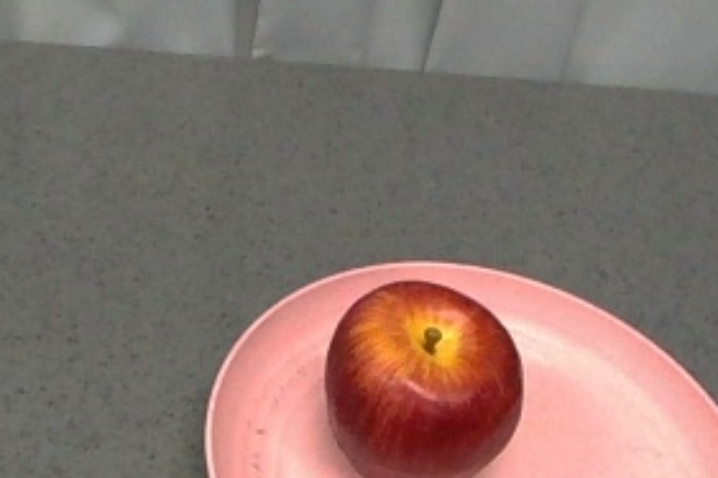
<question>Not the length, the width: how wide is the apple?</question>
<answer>Maybe 78 mm.</answer>
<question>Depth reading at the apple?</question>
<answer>Depth: 388 mm.</answer>
